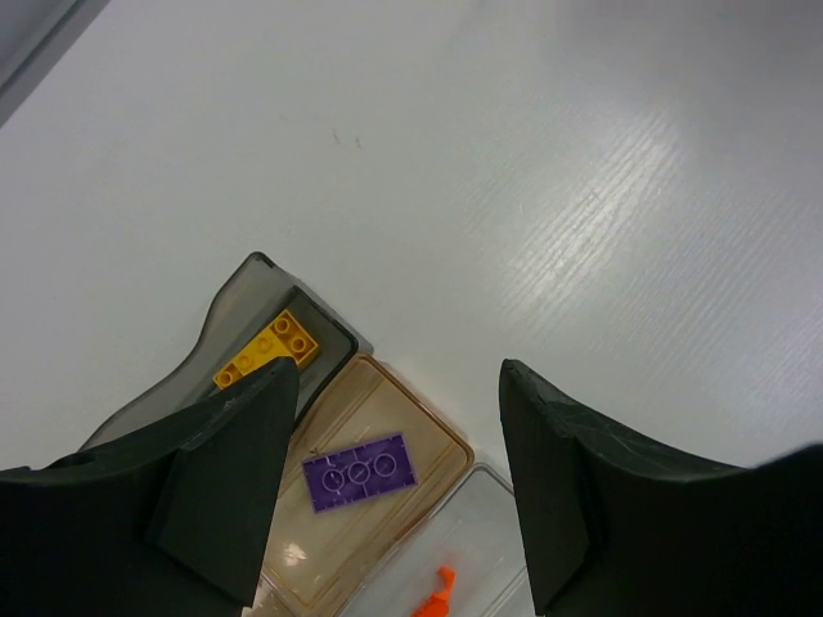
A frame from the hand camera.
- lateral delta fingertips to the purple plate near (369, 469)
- Roughly 0.020 metres left.
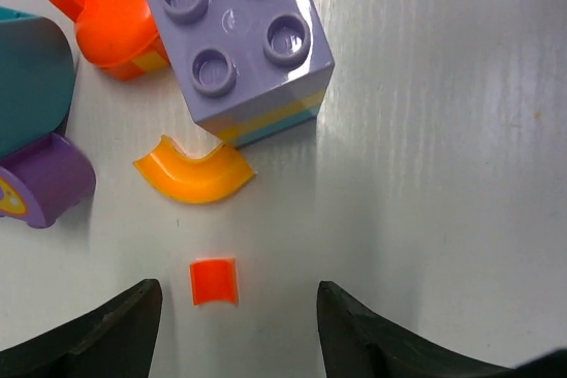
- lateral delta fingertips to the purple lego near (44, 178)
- Roughly 0.063 metres left.
